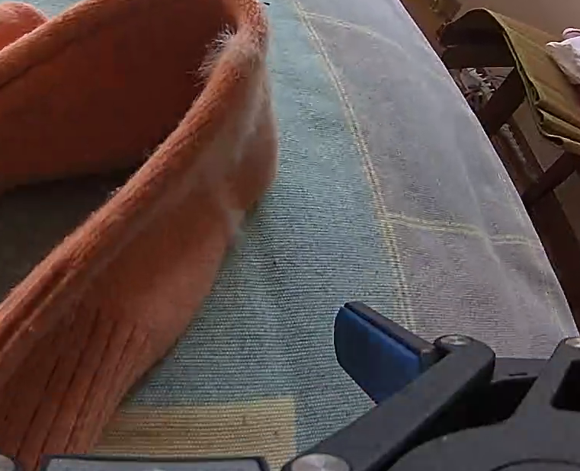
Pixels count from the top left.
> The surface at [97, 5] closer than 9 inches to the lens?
yes
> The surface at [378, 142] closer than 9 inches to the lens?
no
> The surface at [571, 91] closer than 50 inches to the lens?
yes
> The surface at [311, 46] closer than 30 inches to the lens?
yes
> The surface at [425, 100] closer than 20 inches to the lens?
yes
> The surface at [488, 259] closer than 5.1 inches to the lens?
no
